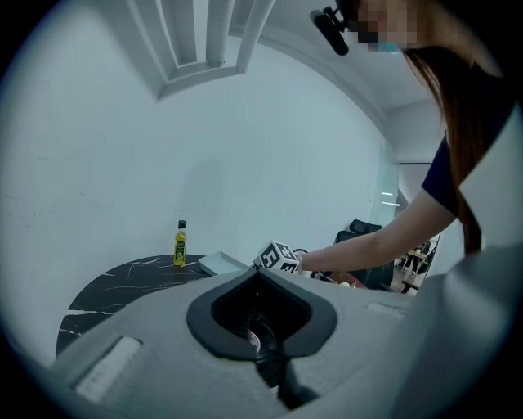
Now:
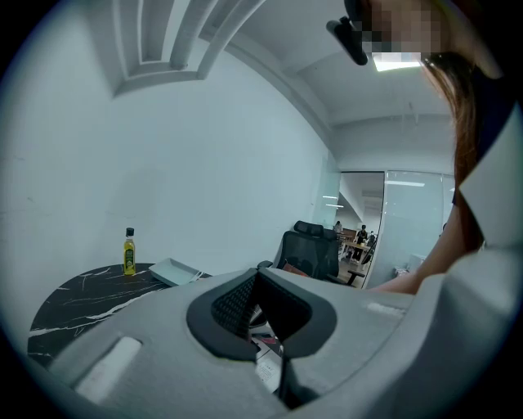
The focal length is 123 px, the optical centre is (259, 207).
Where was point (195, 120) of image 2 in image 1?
[243, 114]
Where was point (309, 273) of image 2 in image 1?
[361, 280]
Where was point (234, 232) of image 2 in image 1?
[286, 229]
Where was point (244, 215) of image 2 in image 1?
[297, 211]
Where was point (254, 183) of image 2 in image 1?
[308, 177]
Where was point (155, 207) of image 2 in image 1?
[208, 201]
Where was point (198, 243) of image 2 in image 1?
[248, 238]
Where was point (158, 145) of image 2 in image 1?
[209, 141]
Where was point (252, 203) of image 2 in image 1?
[306, 198]
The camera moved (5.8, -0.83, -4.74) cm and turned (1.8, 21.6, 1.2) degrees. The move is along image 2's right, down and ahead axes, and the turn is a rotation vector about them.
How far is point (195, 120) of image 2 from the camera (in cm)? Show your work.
Same point in image 1: (243, 114)
Lens distortion: too large to triangulate
Depth by eye ≈ 71.7 cm
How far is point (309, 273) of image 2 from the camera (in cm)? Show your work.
Same point in image 1: (361, 280)
Lens distortion: too large to triangulate
Depth by eye ≈ 117.8 cm
